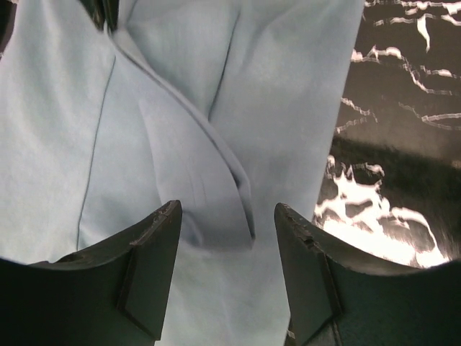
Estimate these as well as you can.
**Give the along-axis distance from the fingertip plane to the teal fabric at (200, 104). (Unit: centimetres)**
8.2 cm

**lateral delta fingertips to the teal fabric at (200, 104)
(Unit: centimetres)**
left 2.0 cm

